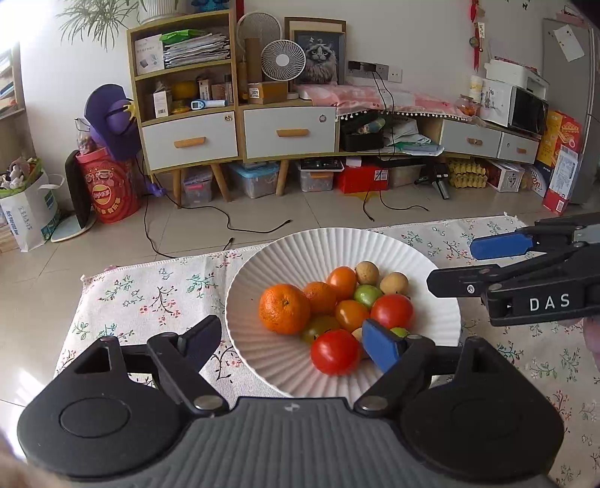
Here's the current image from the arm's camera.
Operator: Which would need the larger protective sleeve, the red tomato located at [336, 350] or the red bucket located at [107, 176]?
Robot: The red bucket
Operator: To describe the red bucket located at [107, 176] compared to the red tomato located at [336, 350] in real life, which word is inaccurate, smaller or bigger?
Robot: Smaller
